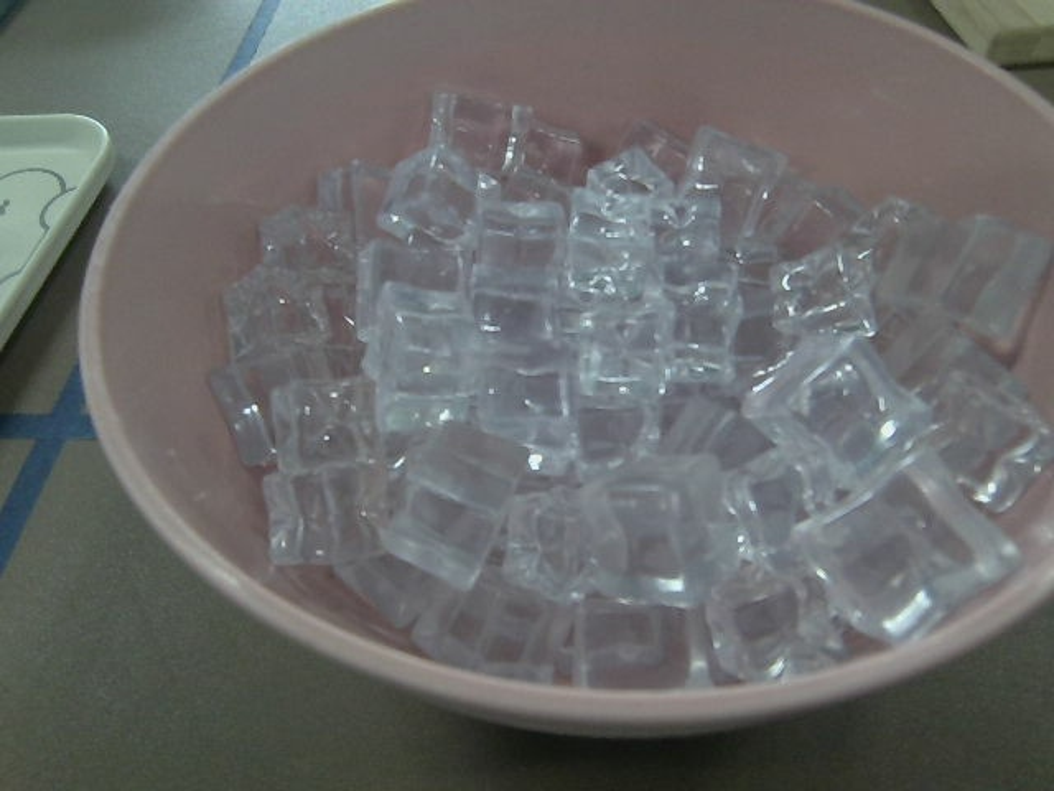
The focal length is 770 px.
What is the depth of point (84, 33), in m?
0.411
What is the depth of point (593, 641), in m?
0.145
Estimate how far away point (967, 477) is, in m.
0.146
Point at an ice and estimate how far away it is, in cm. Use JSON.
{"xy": [463, 477], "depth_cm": 15.6}
